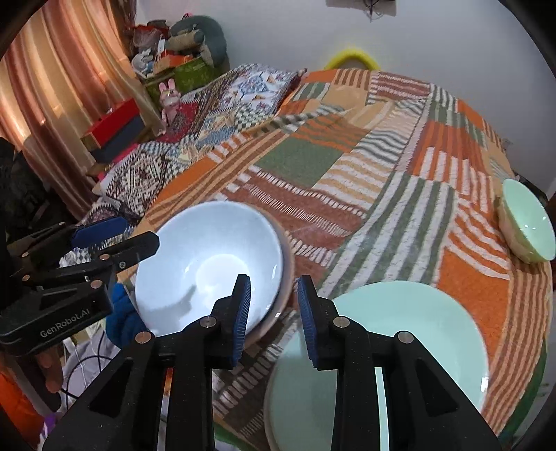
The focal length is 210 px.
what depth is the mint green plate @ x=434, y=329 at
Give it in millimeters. 130 mm
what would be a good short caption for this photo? black gripper over dishes on a patchwork cloth
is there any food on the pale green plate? no, it's empty
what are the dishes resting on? a striped patchwork cloth
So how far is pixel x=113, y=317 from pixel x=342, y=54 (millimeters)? 1543 mm
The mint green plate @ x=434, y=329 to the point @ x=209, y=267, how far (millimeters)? 215 mm
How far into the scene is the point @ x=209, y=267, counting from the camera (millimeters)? 195 mm
